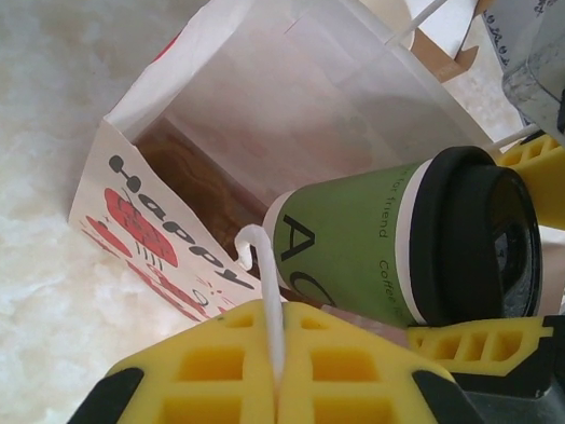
If the robot kept only the right half of the image, would the black lid still be visible?
yes

With the gripper at the image centre, which of its sides is more likely to bump the cup, right or left?
right

Which direction, left or right, would you tug the cup to get it farther from the middle of the image?
right

